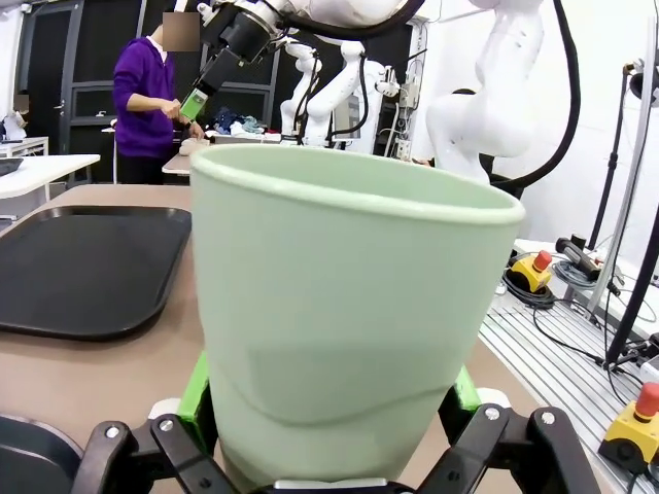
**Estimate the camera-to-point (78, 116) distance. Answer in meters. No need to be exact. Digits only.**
3.8

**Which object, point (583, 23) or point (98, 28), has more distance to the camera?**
point (98, 28)

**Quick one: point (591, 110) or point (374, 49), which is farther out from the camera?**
point (374, 49)

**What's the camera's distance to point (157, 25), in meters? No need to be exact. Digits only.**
3.6

